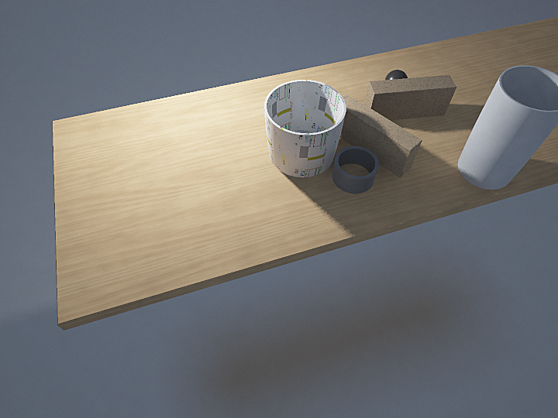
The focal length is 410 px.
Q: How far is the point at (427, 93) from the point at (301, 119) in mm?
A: 292
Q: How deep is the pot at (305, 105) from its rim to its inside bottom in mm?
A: 133
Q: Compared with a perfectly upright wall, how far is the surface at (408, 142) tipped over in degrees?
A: 90
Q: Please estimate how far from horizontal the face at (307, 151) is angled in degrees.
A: 87
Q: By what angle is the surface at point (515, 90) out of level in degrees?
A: 90
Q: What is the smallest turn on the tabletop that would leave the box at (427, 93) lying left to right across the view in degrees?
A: 8
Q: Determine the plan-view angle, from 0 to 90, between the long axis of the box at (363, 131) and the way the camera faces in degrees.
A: 45
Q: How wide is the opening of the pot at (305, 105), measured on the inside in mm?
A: 153
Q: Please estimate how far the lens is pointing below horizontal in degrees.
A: 55
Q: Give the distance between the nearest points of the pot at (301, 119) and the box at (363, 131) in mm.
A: 18
